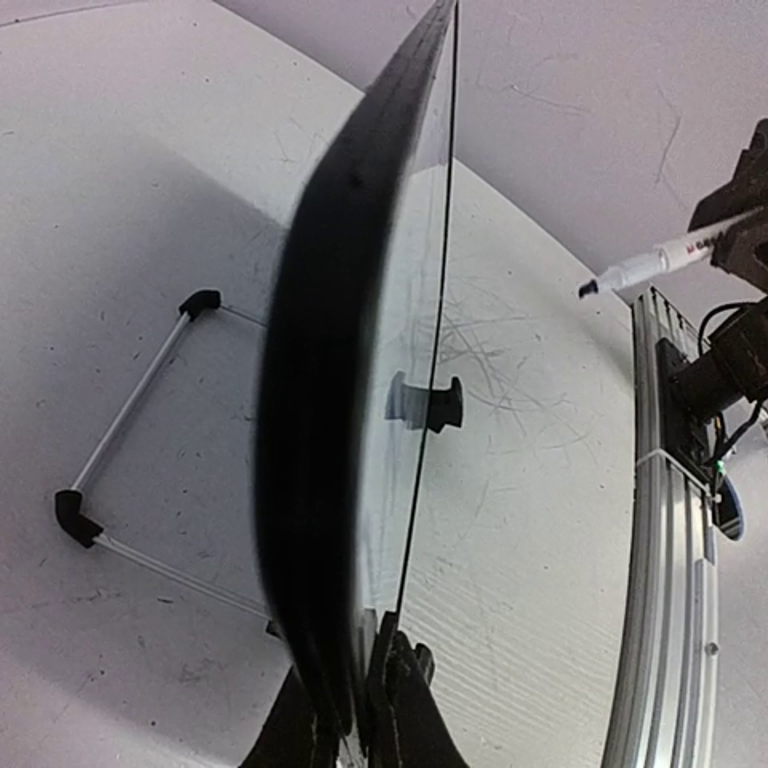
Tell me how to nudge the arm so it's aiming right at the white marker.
right by 11 cm, up by 5 cm
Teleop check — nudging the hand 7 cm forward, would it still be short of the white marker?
yes
